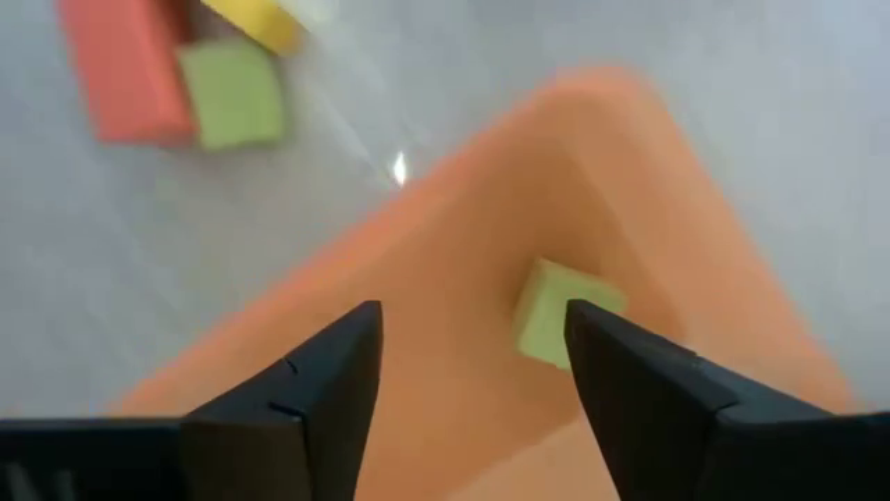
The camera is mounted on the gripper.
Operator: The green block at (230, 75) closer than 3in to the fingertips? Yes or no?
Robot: no
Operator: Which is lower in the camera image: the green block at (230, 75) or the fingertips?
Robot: the fingertips
